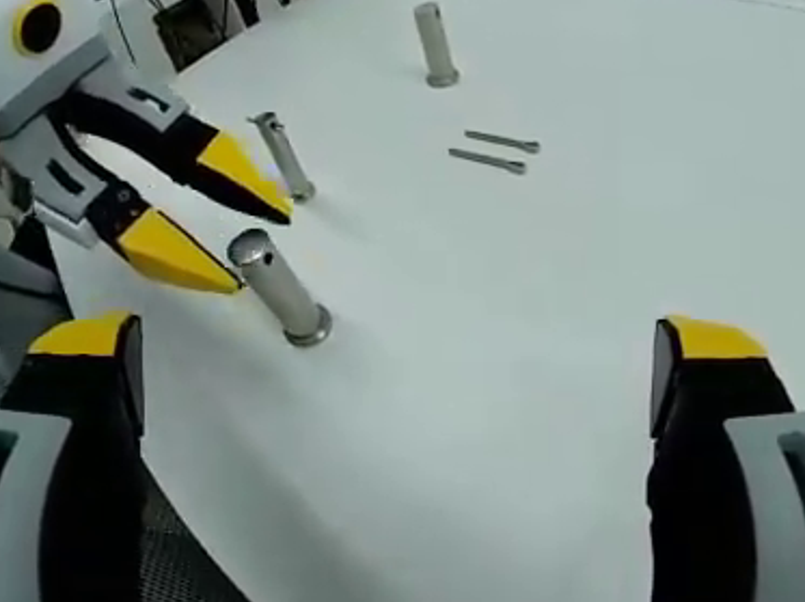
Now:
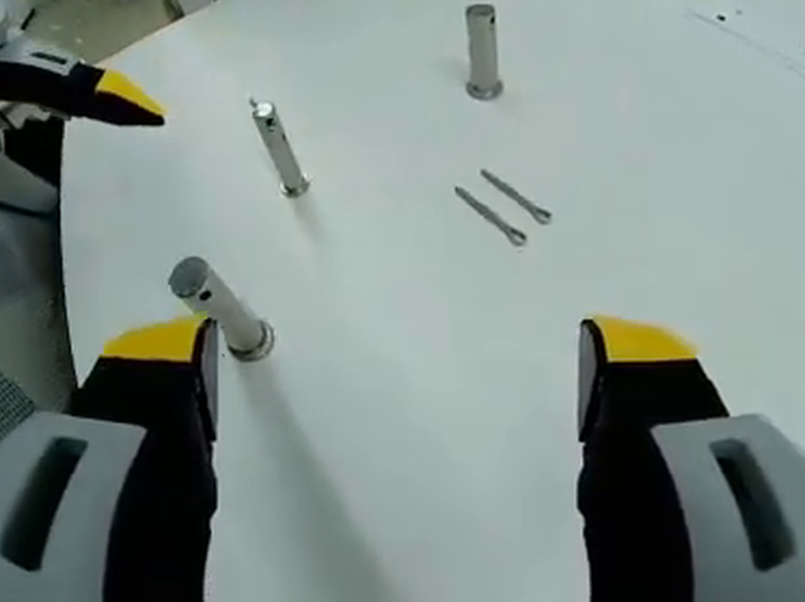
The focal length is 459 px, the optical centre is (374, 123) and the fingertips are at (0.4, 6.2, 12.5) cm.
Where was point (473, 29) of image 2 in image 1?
[423, 27]
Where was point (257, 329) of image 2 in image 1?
[314, 311]
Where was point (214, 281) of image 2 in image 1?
[273, 245]
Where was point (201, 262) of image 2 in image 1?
[261, 232]
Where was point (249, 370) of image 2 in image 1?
[310, 352]
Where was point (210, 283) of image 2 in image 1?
[272, 250]
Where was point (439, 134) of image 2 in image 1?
[416, 119]
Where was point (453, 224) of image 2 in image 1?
[455, 176]
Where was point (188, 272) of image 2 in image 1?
[249, 242]
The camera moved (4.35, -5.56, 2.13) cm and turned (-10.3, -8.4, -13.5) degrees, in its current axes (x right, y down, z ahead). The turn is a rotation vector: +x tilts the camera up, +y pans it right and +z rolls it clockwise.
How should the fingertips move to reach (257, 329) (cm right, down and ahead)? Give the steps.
In image 1: (314, 311)
Lens distortion: too large to triangulate
Depth ≈ 19.8 cm
Right of the camera ≈ -5.6 cm
Down from the camera ≈ 9.8 cm
From the fingertips = (right, down, depth) − fingertips = (-5.6, 9.8, 19.8) − (0.4, 6.2, 12.5) = (-6.0, 3.6, 7.3) cm
Between the fingers? no
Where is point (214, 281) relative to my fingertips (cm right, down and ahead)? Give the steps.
In image 1: (273, 245)
Lens distortion: too large to triangulate
Depth ≈ 16.9 cm
Right of the camera ≈ -6.5 cm
Down from the camera ≈ 6.4 cm
From the fingertips = (right, down, depth) − fingertips = (-6.5, 6.4, 16.9) − (0.4, 6.2, 12.5) = (-6.9, 0.2, 4.4) cm
Between the fingers? no
